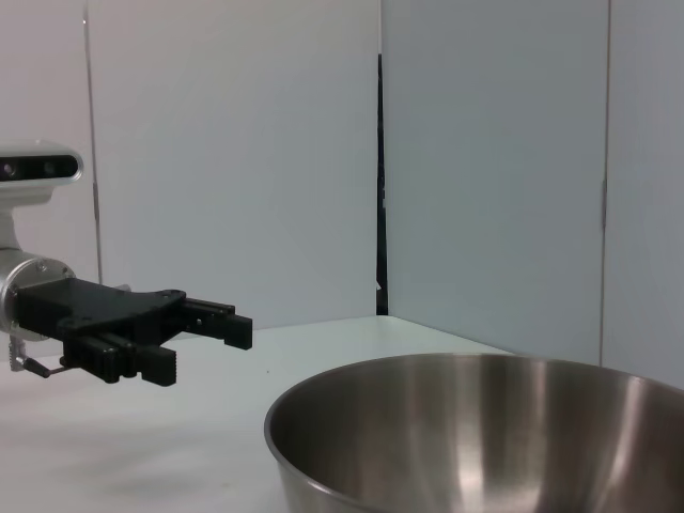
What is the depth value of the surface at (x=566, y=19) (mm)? 658 mm
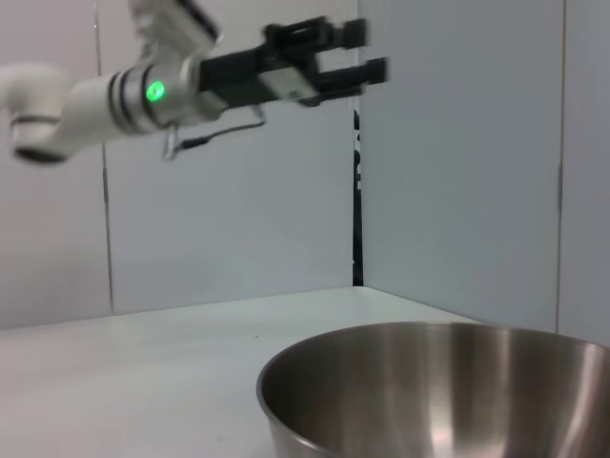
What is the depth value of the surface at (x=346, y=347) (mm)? 384 mm
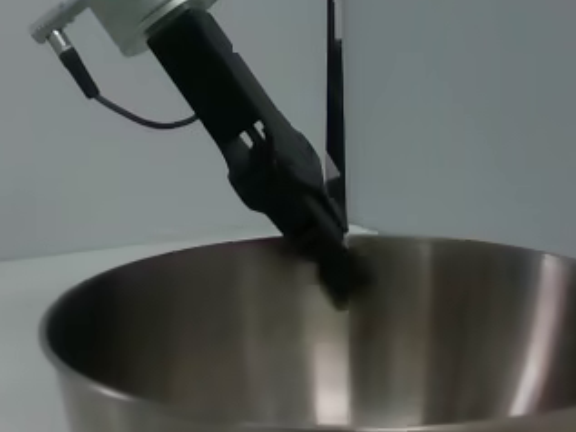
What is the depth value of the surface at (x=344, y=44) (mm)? 988 mm
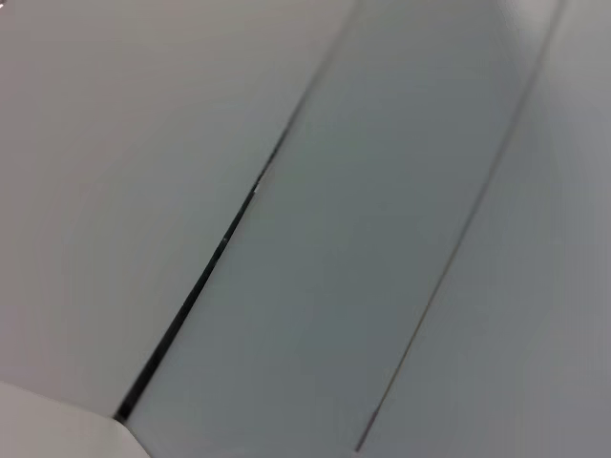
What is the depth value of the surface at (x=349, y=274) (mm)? 679 mm
